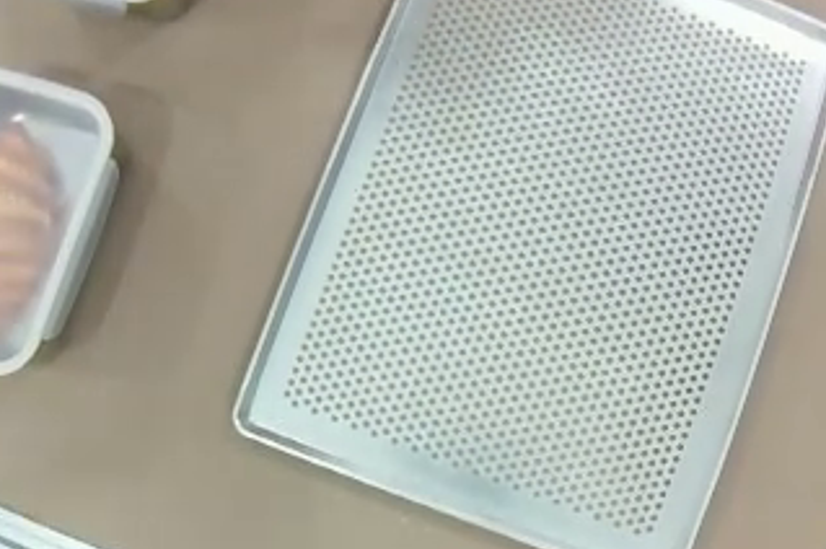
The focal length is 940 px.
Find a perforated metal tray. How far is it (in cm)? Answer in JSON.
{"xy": [513, 340], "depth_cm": 59.9}
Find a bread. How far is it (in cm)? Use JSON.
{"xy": [9, 211], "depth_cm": 58.7}
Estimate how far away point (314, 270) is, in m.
0.609
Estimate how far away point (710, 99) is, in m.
0.597
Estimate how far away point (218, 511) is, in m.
0.608
